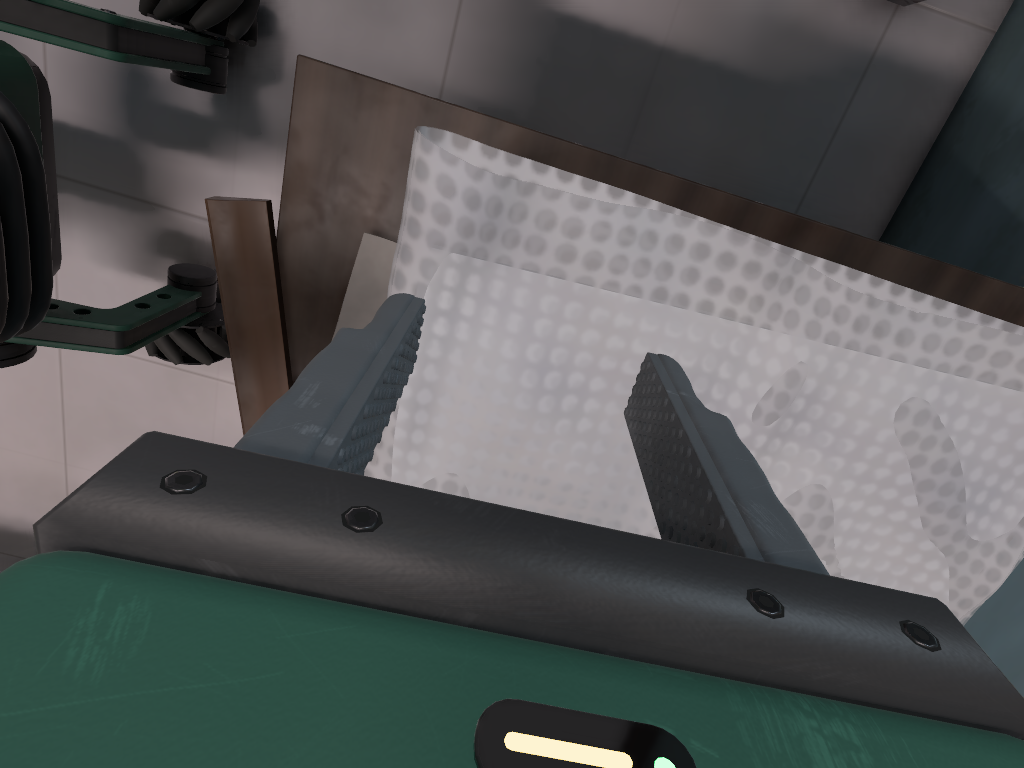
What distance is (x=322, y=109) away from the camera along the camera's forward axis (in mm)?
421

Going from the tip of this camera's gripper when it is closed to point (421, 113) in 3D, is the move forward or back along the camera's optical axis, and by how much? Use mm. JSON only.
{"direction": "forward", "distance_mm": 234}

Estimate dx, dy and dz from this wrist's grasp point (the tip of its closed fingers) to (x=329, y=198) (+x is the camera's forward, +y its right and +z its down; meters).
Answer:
(0.262, -0.148, -0.136)

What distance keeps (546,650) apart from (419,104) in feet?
1.42

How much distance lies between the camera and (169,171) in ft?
2.59

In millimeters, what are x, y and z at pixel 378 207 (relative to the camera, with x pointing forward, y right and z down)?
(449, -104, -138)

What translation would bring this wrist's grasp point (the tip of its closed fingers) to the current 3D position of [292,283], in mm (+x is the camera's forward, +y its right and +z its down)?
(292, -188, -75)

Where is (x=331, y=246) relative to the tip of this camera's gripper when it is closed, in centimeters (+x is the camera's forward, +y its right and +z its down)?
(27.8, -15.1, -10.3)

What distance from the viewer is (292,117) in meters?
0.42

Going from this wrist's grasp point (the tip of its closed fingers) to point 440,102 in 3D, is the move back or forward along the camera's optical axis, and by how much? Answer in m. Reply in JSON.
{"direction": "forward", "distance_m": 0.231}

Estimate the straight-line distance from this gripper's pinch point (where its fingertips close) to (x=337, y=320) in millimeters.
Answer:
344

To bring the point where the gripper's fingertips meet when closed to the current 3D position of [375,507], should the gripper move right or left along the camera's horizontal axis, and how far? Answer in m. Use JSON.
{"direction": "left", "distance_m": 0.022}

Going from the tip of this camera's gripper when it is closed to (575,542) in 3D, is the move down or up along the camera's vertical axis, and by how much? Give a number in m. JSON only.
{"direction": "down", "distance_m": 0.028}

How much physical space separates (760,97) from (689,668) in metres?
0.82

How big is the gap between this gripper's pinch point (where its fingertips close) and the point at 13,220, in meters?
0.49

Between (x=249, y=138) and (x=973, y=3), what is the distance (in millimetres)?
906

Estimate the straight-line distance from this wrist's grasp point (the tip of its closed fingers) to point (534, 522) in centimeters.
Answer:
11.4

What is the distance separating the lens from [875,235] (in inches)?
31.12

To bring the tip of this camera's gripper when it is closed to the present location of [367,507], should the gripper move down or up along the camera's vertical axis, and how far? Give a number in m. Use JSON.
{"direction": "down", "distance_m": 0.023}

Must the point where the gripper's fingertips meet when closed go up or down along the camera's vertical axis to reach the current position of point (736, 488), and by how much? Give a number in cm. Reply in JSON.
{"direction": "down", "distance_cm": 2.9}
